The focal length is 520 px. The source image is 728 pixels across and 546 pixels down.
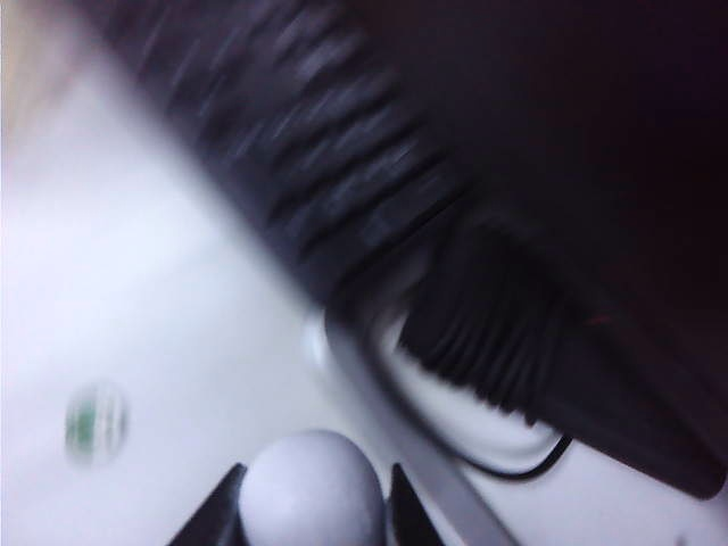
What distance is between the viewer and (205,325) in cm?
20.2

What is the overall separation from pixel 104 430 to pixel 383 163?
14.8 centimetres

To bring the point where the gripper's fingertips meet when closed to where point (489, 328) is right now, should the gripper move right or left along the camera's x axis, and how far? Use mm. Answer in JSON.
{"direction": "right", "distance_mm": 56}

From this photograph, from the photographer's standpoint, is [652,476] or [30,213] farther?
[652,476]

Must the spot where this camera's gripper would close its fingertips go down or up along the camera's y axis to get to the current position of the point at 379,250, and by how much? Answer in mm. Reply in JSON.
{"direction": "up", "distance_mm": 45}

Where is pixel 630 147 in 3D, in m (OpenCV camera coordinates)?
(0.111, -0.053, 0.223)

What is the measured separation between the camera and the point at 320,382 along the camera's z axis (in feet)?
0.673

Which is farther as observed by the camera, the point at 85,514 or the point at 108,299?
the point at 108,299

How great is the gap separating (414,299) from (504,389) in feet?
0.166

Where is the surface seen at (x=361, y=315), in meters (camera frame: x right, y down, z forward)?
(-0.004, 0.018, 0.210)

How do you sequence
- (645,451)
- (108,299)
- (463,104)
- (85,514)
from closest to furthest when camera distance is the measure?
(85,514) < (108,299) < (645,451) < (463,104)

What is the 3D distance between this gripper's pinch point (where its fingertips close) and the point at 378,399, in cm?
10.7

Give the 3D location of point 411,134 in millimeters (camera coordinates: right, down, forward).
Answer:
(19, -62, 237)

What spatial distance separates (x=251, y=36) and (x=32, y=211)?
117mm

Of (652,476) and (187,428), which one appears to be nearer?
(187,428)

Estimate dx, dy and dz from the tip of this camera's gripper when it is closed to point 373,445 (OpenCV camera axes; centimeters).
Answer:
(1.0, 3.0, 10.4)

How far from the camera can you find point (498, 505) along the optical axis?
200 millimetres

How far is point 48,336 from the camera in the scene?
0.184 metres

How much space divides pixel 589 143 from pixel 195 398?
0.637ft

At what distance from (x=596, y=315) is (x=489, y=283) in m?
0.047

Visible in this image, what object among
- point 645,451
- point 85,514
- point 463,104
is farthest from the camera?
point 463,104

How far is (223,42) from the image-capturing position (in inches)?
8.90

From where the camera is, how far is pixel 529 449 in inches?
8.47

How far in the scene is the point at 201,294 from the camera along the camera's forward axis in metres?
0.206

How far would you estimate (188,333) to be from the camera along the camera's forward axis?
19.8 centimetres

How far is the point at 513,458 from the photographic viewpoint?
8.32 inches

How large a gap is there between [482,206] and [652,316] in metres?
0.086
